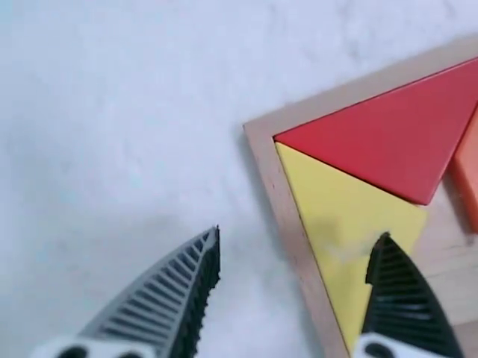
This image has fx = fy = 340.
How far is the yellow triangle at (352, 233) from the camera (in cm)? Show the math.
Physical size ≈ 4.7 cm
Endpoints: (311, 248), (423, 208)
Size in pixels = √((423 − 311)² + (248 − 208)²) = 119 px
Depth = focal length × physical size ÷ size in pixels = 340 × 4.7 ÷ 119 = 13.4 cm
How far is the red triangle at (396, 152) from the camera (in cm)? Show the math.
Physical size ≈ 4.5 cm
Endpoints: (375, 97), (416, 203)
Size in pixels = √((416 − 375)² + (203 − 97)²) = 114 px
Depth = focal length × physical size ÷ size in pixels = 340 × 4.5 ÷ 114 = 13.4 cm
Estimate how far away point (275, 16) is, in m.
0.150
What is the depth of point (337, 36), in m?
0.147
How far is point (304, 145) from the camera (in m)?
0.140
